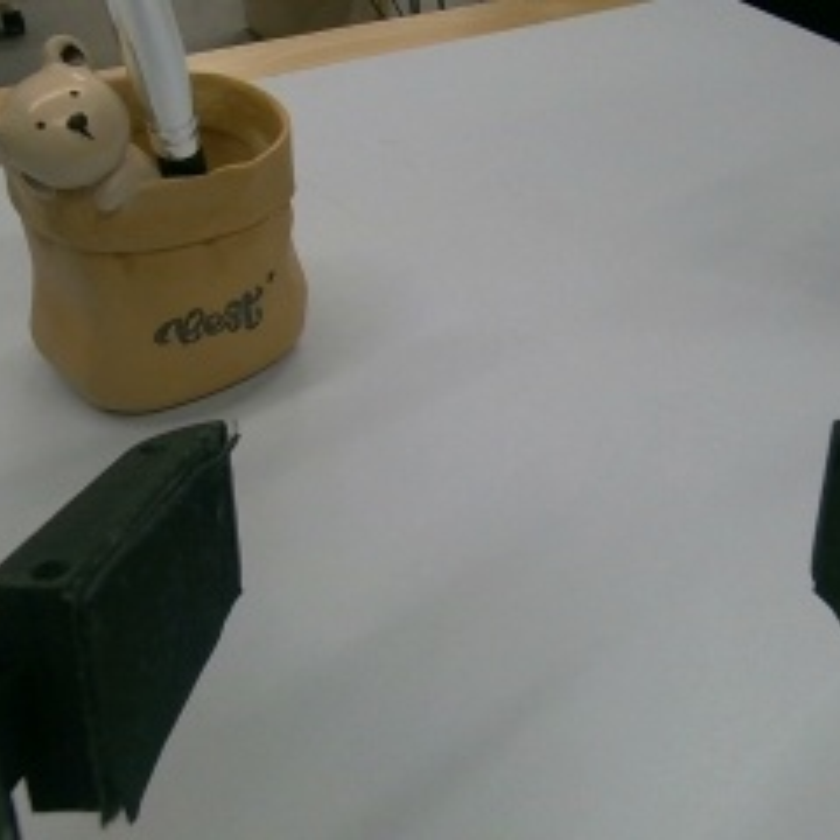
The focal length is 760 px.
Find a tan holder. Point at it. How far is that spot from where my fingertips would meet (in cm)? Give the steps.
Where the fingertips would meet: at (514, 470), depth ≈ 11.4 cm
Tan holder: at (166, 278), depth ≈ 20.7 cm
Forward = object depth - fingertip depth = 20.7 - 11.4 = 9.3 cm
Right of the fingertips ≈ -8.7 cm
Down from the fingertips ≈ -4.6 cm
Straight-line distance = sqrt(forward^2 + right^2 + down^2) = sqrt(9.3^2 + (-8.7)^2 + (-4.6)^2) = 13.5 cm
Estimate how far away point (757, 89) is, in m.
0.477
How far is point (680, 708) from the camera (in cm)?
18.9
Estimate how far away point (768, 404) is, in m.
0.272
